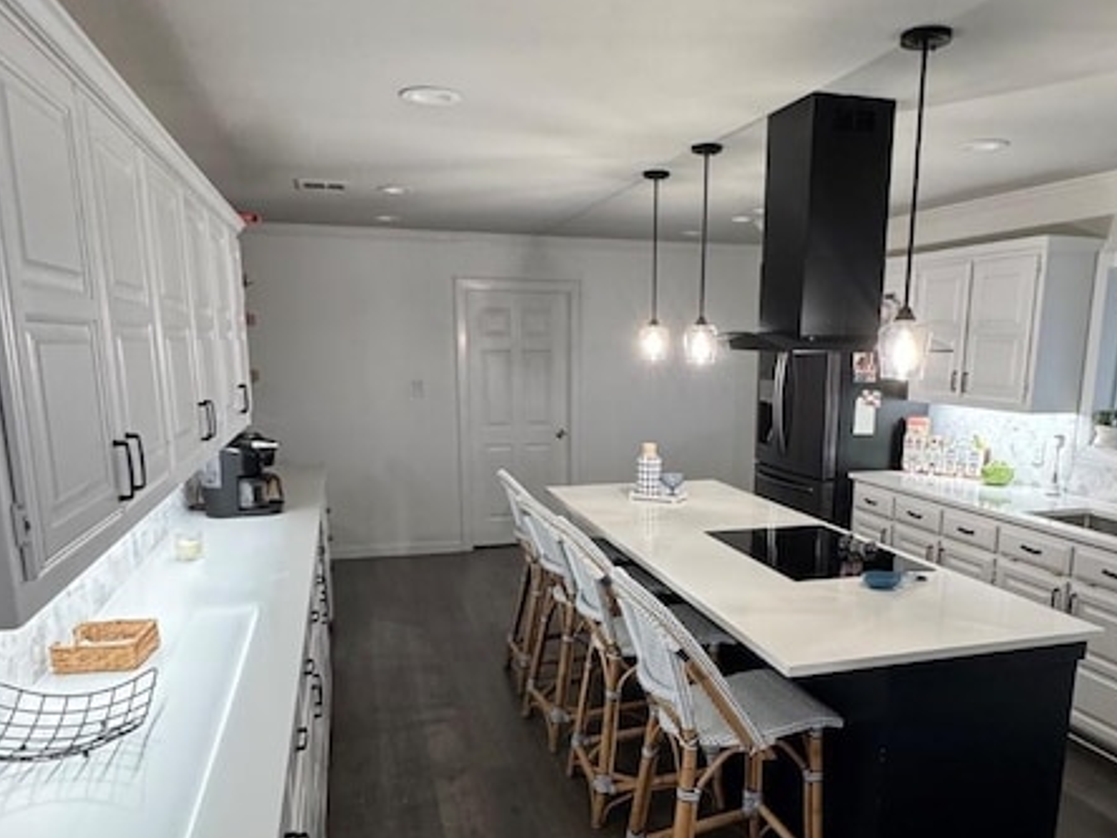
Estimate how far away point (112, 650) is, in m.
2.180
